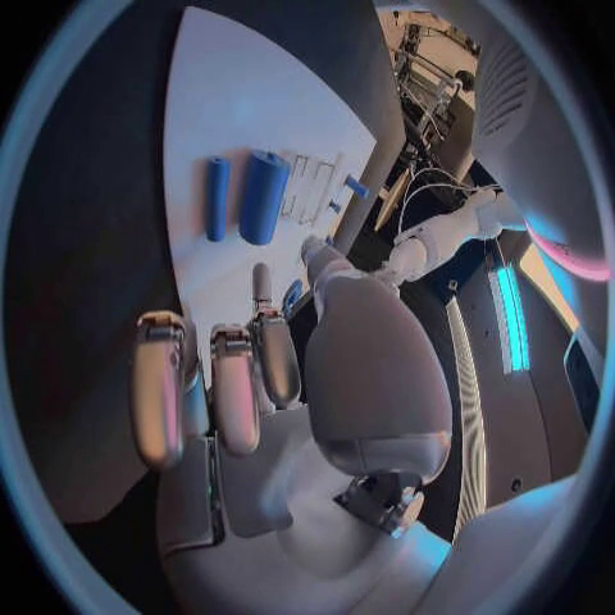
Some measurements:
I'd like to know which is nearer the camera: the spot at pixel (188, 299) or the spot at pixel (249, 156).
The spot at pixel (249, 156), I think.
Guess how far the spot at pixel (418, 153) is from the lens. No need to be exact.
Estimated at 56 cm.
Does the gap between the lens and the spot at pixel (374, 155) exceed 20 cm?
yes
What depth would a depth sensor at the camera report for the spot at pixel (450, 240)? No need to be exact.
Around 35 cm.
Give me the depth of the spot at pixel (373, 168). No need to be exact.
I'd say 38 cm.
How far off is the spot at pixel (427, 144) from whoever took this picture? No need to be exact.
50 cm from the camera.
